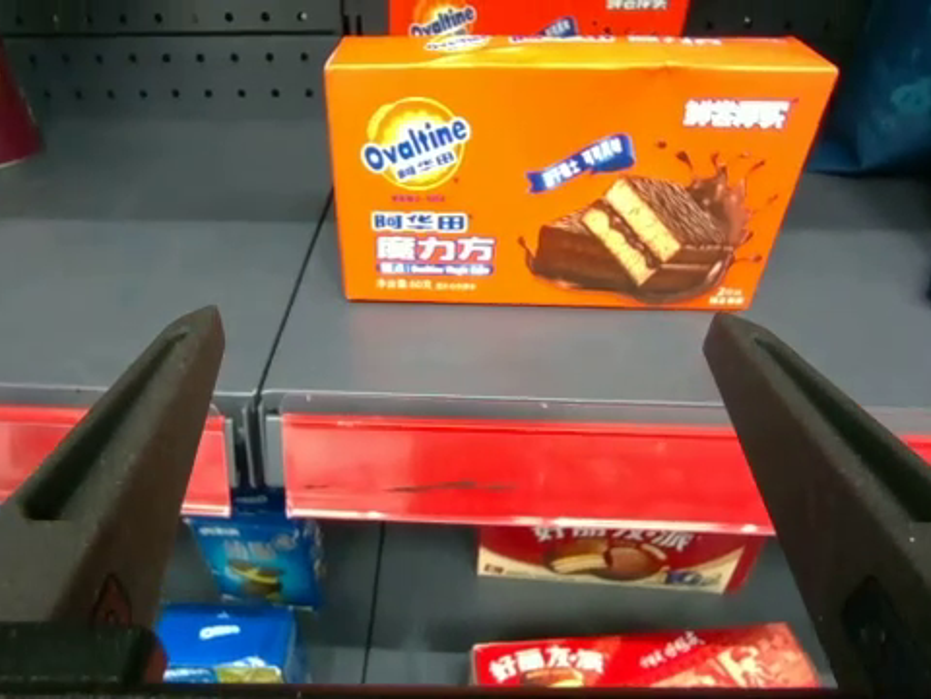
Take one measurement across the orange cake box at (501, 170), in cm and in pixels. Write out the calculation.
True size ~ 17.5 cm
Endpoints: (333, 169), (799, 174)
Apparent size = sqrt((799 - 333)**2 + (174 - 169)**2) = 466 px
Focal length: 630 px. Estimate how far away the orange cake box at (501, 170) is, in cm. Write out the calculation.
Depth = focal length * true size / apparent size = 630 * 17.5 / 466 = 23.7 cm
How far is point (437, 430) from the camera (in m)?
0.24
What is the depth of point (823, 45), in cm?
42.7
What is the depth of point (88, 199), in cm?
37.1
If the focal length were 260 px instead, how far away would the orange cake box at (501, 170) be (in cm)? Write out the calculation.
Depth = focal length * true size / apparent size = 260 * 17.5 / 466 = 9.8 cm
